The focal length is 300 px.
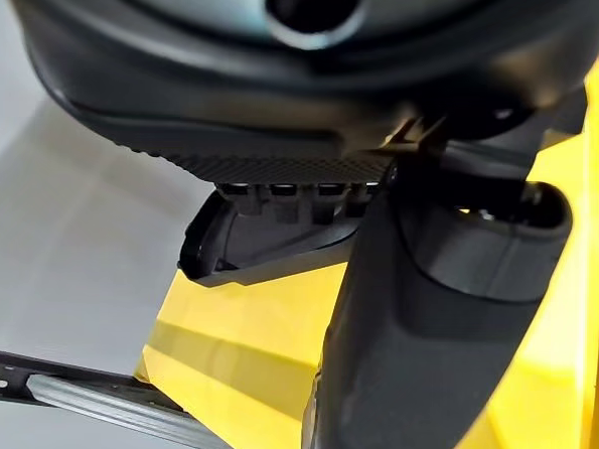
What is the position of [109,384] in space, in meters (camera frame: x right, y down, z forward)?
(-0.317, 0.266, 0.504)

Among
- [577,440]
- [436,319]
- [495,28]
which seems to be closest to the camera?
[495,28]

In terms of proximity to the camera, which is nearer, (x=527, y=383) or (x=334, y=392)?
(x=334, y=392)

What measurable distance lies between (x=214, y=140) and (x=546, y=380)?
0.157 metres

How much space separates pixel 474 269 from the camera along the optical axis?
0.056 meters

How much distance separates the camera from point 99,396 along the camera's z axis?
0.468 meters

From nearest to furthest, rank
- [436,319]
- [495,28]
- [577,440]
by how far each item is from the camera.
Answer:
[495,28] → [436,319] → [577,440]

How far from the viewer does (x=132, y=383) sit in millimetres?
530

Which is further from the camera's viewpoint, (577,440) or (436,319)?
(577,440)

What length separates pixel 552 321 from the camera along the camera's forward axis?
0.128 metres

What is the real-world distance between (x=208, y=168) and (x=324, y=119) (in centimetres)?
4.2

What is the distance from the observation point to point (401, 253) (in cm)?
6.0

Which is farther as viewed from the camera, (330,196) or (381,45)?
(330,196)

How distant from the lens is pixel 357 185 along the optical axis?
3.79 inches

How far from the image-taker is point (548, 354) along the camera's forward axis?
0.125 meters

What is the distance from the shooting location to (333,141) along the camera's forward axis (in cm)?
5.9

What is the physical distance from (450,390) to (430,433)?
0.047ft

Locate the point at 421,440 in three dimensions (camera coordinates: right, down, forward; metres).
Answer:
(0.030, 0.053, 0.072)

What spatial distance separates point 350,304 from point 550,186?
0.047 meters

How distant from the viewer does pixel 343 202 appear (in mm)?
109

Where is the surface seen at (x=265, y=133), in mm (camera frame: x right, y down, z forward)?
(-6, -17, 58)

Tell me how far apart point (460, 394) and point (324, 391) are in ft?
0.112

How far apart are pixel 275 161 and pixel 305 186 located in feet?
0.078
